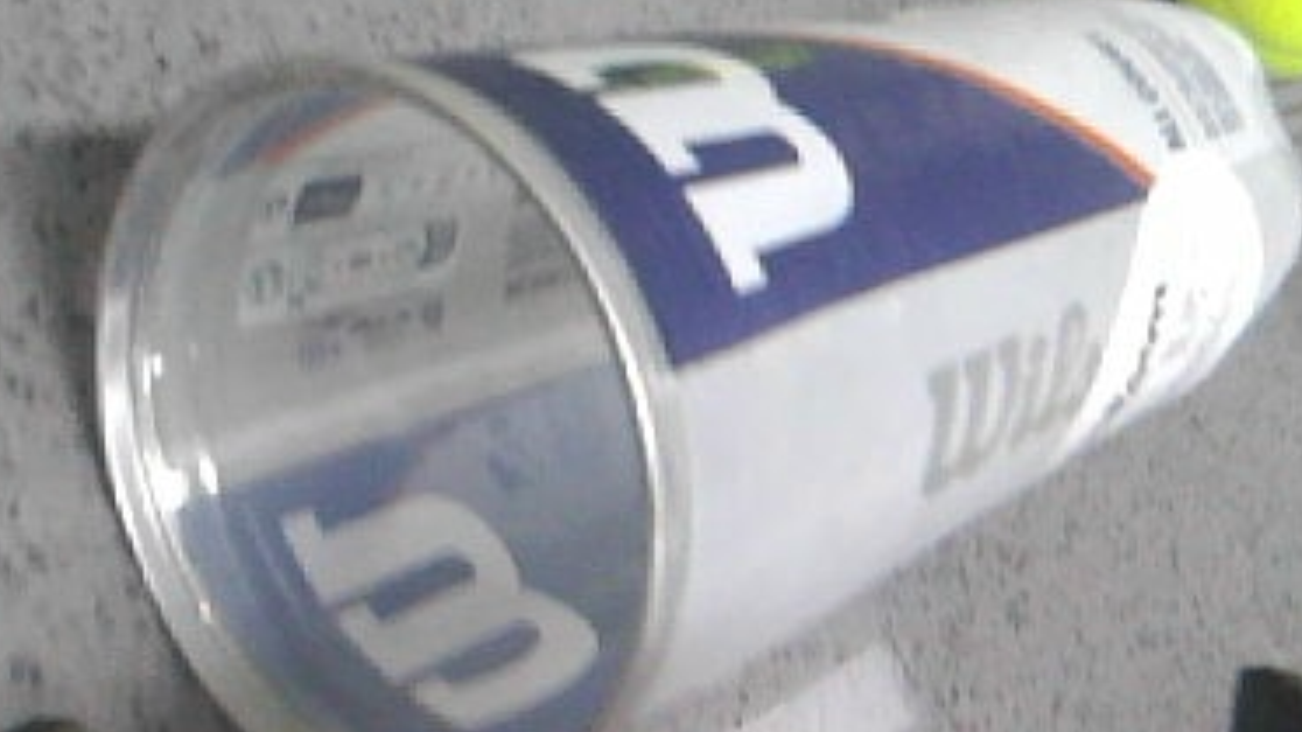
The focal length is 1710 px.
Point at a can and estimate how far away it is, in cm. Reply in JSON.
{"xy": [540, 373], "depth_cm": 24.5}
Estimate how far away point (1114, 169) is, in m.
0.233
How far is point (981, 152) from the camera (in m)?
0.209
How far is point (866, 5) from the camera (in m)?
0.351
